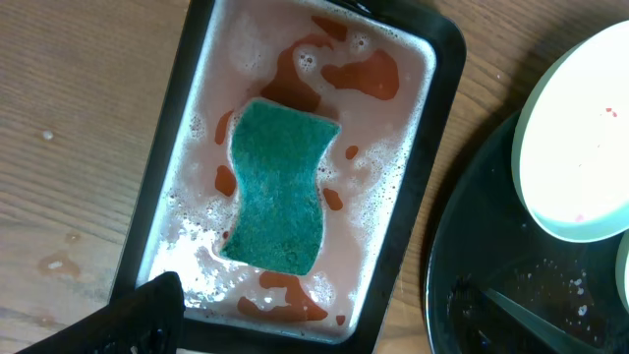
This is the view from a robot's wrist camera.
Say how far the tool tip is from the sponge at (280, 187). (Unit: millimeters) Just the number. 137
